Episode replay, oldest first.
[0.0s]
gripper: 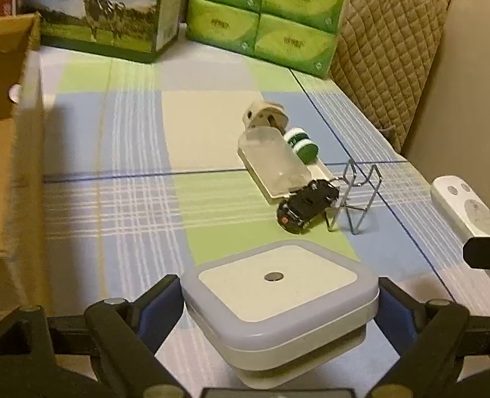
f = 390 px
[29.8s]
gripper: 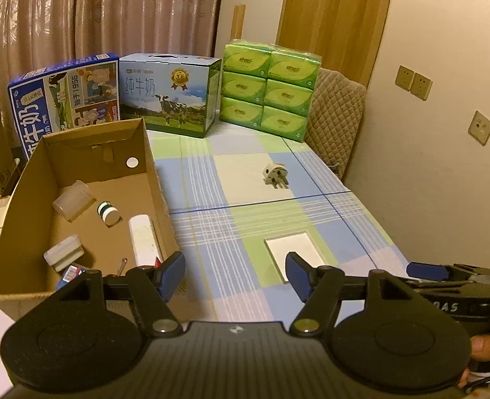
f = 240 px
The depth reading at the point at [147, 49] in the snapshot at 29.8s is 116.7 cm.
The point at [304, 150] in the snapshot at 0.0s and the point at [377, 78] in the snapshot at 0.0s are 55.7 cm apart.
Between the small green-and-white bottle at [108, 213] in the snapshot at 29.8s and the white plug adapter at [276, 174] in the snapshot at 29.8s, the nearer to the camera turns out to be the small green-and-white bottle.
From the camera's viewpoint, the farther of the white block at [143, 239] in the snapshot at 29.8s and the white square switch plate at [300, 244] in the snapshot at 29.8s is the white square switch plate.
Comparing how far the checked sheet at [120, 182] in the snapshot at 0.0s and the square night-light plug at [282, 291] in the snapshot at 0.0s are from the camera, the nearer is the square night-light plug.
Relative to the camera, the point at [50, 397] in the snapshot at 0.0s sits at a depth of 5.7 cm.
